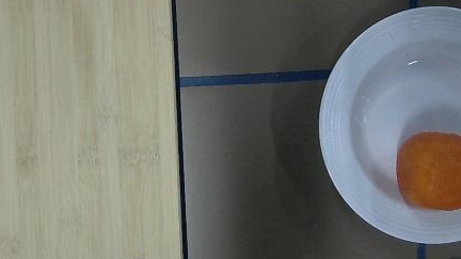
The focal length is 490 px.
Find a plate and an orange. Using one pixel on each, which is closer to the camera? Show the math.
Plate: at (432, 67), depth ≈ 48.5 cm
Orange: at (439, 165), depth ≈ 42.9 cm
Depths: 42.9 < 48.5
Closer: orange
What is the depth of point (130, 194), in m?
0.474
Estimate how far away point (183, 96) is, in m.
0.483
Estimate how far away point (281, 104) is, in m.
0.490
